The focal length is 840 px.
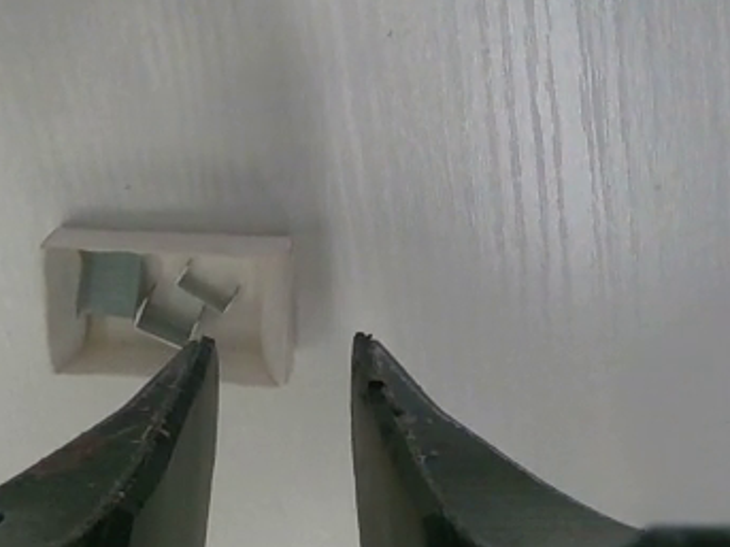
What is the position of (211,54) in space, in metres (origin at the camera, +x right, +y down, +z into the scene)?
(-0.032, -0.045, 0.169)

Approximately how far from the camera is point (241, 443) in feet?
0.66

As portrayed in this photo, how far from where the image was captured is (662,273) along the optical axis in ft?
0.62

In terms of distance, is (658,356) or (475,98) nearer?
(475,98)

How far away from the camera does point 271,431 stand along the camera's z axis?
0.20 metres

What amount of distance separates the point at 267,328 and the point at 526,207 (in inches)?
2.48

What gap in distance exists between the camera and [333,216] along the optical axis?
182mm

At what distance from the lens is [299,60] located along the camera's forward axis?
0.558 feet

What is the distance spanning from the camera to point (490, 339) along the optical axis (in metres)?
0.19

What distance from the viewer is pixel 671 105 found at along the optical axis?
175 mm

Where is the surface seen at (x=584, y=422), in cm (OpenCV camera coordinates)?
(5.1, 3.5, 20.0)

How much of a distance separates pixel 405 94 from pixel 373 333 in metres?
0.05

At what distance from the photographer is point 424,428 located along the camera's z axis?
103 mm

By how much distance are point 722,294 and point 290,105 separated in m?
0.10

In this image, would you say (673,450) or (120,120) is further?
(673,450)

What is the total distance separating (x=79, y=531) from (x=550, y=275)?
0.452 ft

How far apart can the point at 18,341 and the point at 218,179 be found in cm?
6.2

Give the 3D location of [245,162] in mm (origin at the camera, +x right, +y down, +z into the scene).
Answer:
(-26, -24, 177)

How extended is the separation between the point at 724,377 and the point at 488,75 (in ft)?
0.29

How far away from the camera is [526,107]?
6.88 inches

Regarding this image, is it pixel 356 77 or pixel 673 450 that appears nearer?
pixel 356 77
